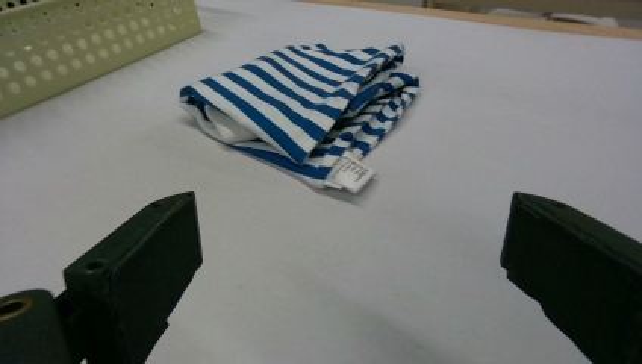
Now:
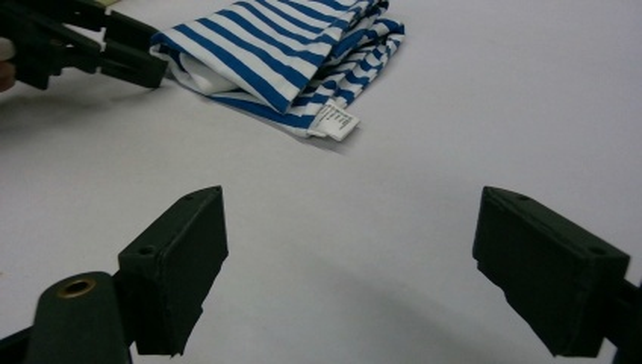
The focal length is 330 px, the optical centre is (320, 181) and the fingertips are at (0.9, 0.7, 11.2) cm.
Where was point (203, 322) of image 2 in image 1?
out of view
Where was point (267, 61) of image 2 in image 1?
[287, 114]
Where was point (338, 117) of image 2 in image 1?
[354, 169]
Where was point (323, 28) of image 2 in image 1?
[340, 81]
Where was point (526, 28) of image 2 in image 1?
[537, 82]
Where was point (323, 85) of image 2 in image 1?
[340, 137]
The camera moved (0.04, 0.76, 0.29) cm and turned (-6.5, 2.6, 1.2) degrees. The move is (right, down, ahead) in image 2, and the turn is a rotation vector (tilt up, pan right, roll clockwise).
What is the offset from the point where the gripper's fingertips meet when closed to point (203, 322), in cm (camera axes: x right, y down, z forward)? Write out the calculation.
Same point in image 1: out of view, so can't triangulate
Estimated depth ≈ 13.3 cm
Right of the camera = (x − centre x) × depth ÷ focal length = (203 − 320) × 13.3 ÷ 330 = -4.7 cm
Down from the camera = (y − centre y) × depth ÷ focal length = (322 − 181) × 13.3 ÷ 330 = 5.7 cm
From the fingertips = (right, down, depth) − fingertips = (-4.7, 5.7, 13.3) − (0.9, 0.7, 11.2) = (-5.6, 5.0, 2.1) cm
Would closing now pinch that exact spot? no
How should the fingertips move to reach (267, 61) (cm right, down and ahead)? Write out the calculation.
Same point in image 1: (287, 114)
Lens distortion: small, but the shift is too small to rely on once the turn is undone
Estimated depth ≈ 21.5 cm
Right of the camera = (x − centre x) × depth ÷ focal length = (267 − 320) × 21.5 ÷ 330 = -3.5 cm
Down from the camera = (y − centre y) × depth ÷ focal length = (61 − 181) × 21.5 ÷ 330 = -7.8 cm
From the fingertips = (right, down, depth) − fingertips = (-3.5, -7.8, 21.5) − (0.9, 0.7, 11.2) = (-4.4, -8.5, 10.3) cm
Would closing now pinch that exact spot? no
